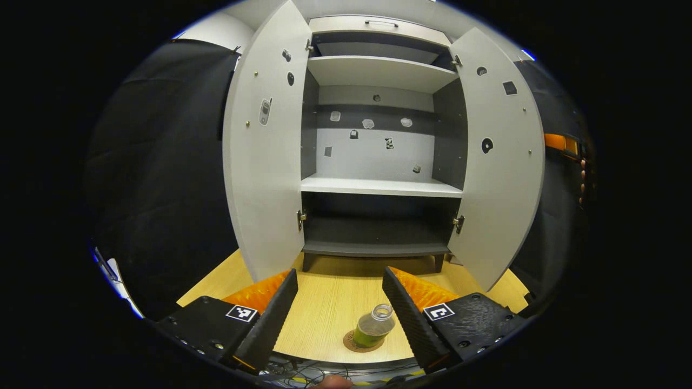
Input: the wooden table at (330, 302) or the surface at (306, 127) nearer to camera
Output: The wooden table at (330, 302).
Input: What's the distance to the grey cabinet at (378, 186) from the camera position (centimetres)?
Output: 46.2 cm.
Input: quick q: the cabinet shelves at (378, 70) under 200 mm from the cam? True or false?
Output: False.
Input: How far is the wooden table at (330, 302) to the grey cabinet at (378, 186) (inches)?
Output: 15.6 in.
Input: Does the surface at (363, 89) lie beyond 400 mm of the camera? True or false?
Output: True.
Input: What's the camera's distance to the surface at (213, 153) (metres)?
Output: 0.755 m.
